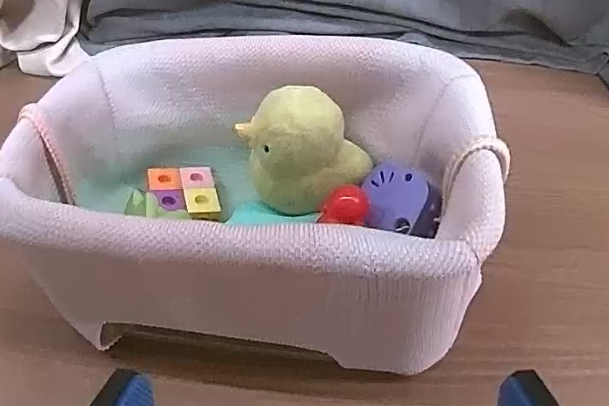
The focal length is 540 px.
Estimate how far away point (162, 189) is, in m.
0.302
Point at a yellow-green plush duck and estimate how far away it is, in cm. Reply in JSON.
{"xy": [303, 149], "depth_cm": 25.0}
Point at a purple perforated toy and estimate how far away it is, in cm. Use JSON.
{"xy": [404, 199], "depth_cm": 25.7}
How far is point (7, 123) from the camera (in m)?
0.451
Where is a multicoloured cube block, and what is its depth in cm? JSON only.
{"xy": [185, 190], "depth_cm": 30.7}
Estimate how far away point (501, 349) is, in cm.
27.5
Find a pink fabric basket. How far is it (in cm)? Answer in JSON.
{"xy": [255, 288], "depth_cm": 20.5}
